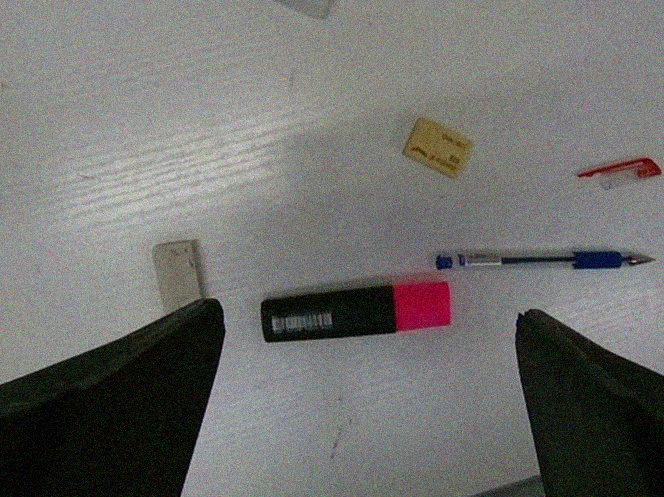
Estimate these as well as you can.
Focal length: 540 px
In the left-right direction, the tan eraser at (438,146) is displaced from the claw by 3.2 centimetres to the right.
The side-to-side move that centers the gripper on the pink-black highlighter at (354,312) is 1.3 centimetres to the left.
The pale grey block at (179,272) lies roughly 17.0 centimetres from the fingertips.
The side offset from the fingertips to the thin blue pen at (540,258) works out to 9.5 centimetres to the right.
